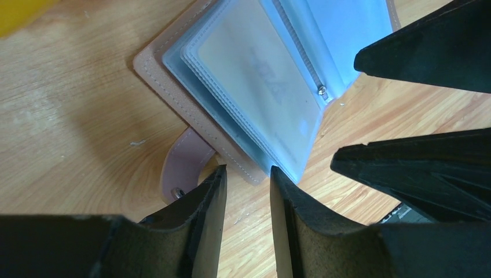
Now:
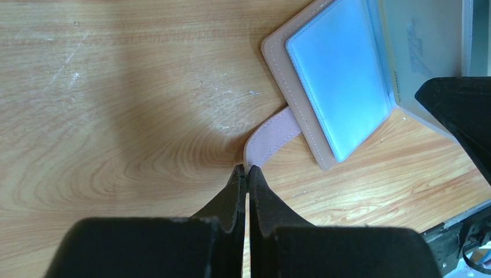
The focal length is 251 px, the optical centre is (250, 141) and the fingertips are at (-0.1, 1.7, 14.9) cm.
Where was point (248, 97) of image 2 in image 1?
[130, 151]
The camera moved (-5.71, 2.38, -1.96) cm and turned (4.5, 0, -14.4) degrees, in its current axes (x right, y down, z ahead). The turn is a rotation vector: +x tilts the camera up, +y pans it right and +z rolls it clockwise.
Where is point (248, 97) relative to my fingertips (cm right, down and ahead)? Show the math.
In image 1: (130, 151)
Lens distortion: small
With the camera's turn undone = (130, 151) rotated by (-4.5, 0, 14.4) degrees = (129, 140)
Disparity in x = 129 - 248 = -119 px
Pixels from centre = 129 - 250 = -121 px
Depth = (focal length * move right - pixels from centre * move ahead) / disparity = (251 * (-5.71) - (-121) * (-1.96)) / (-119) = (-1433.21 - 237.16) / (-119) = -1670.37 / (-119) = 14.0 cm
Right of the camera = (x - centre x) * depth / focal length = (248 - 250) * 14.0 / 251 = -0.1 cm
Down from the camera = (y - centre y) * depth / focal length = (97 - 141) * 14.0 / 251 = -2.5 cm
Offset = (right, down, depth) - fingertips = (-0.1, -2.5, 14.0) - (-0.1, 1.7, 14.9) = (0.0, -4.2, -0.9) cm
If I closed now, would that point be between the fingertips? no
